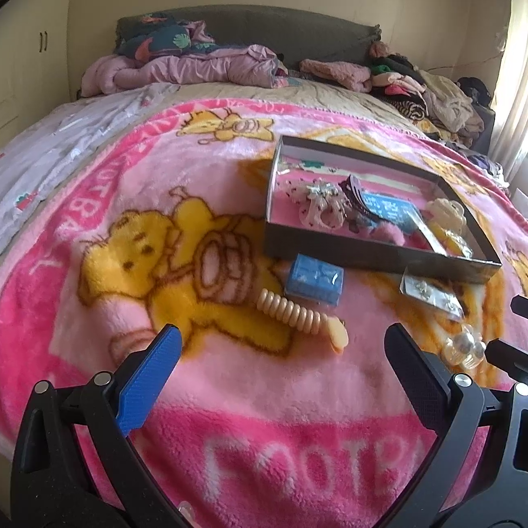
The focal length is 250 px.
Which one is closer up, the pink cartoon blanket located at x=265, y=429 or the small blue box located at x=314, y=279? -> pink cartoon blanket
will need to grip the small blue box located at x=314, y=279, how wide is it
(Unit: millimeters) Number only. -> 44
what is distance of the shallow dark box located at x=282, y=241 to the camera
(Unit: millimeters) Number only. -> 219
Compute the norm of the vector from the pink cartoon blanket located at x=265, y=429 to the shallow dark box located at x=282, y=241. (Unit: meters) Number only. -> 0.152
